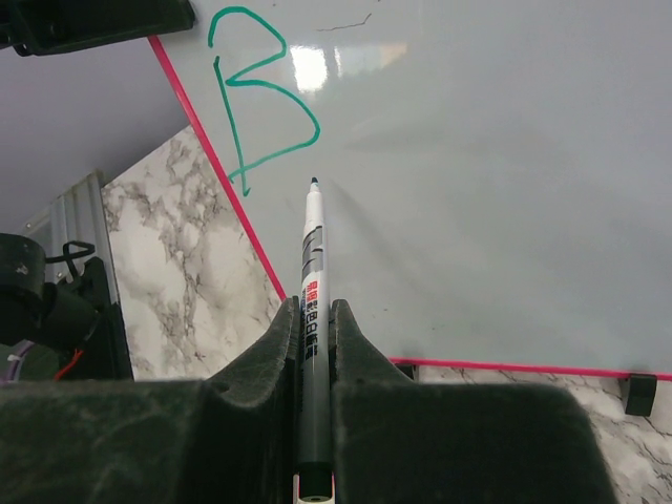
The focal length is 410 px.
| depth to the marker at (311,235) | 16.3cm |
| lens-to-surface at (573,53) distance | 15.5cm |
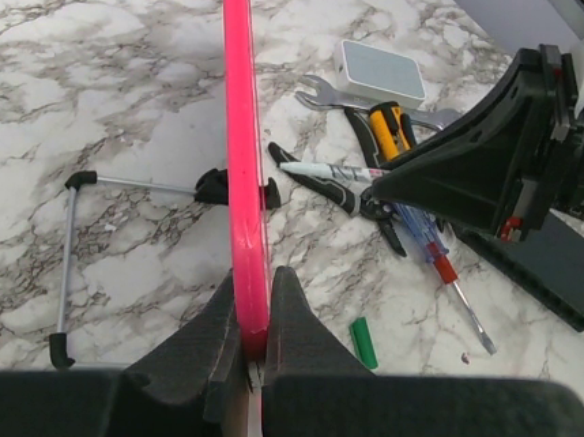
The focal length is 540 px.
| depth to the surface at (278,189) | 48.8cm |
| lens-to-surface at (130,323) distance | 37.5cm |
